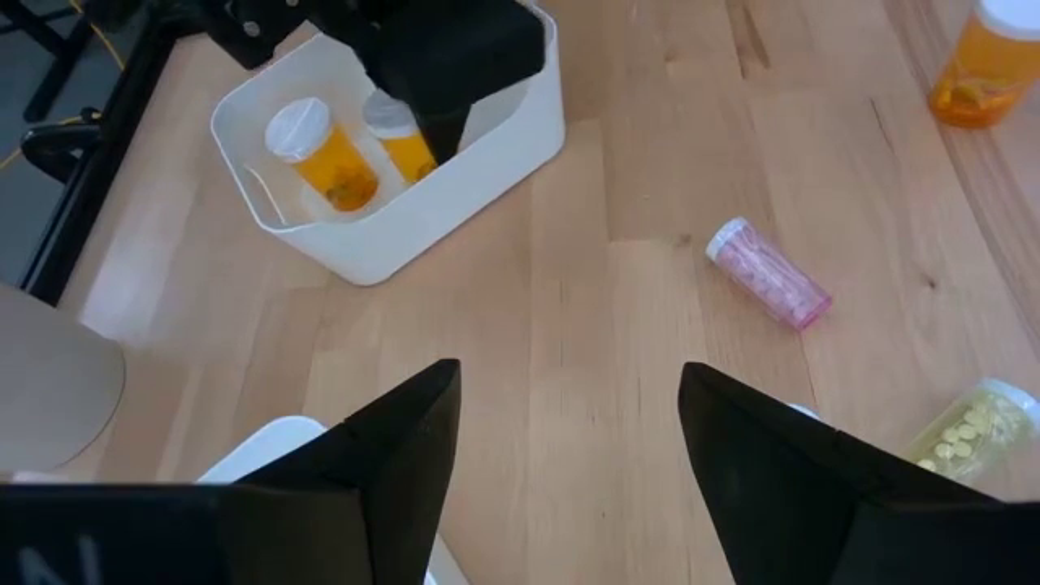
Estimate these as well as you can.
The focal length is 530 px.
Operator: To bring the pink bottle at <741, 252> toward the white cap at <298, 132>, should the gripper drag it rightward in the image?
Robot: no
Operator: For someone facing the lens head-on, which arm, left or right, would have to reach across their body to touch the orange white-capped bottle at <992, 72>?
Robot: right
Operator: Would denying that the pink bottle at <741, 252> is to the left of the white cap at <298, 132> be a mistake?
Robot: no
